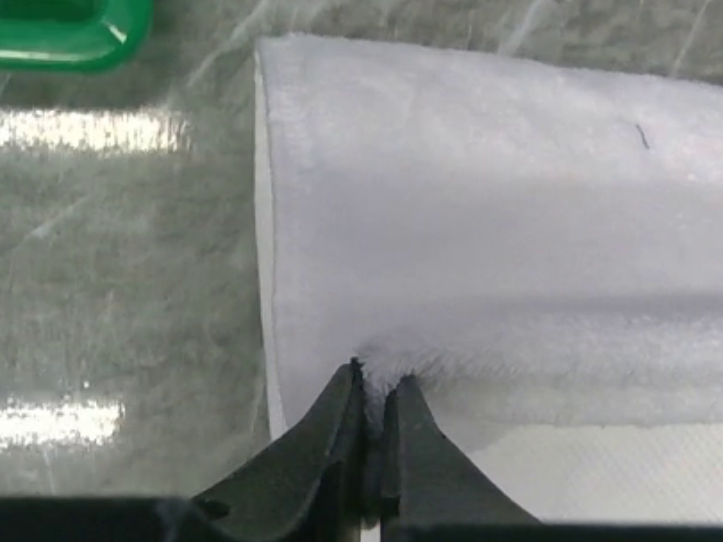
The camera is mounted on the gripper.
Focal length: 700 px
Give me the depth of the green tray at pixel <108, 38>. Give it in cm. About 18.5 centimeters from the camera.
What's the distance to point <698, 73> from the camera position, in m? Its depth is about 0.296 meters.
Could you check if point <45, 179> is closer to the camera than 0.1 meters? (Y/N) N
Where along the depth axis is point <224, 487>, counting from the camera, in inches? 3.3 inches.
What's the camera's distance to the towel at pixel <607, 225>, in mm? The towel at pixel <607, 225> sits about 261 millimeters away.
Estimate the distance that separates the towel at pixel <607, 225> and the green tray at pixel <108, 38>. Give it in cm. Best guess: 18.1 centimeters.
